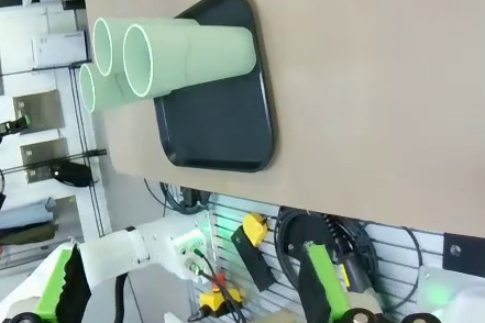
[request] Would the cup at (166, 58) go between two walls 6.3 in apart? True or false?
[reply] true
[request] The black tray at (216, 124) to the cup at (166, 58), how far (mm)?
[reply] 214 mm
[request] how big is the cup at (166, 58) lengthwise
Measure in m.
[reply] 0.170 m
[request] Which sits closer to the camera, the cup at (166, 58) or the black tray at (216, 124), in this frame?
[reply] the cup
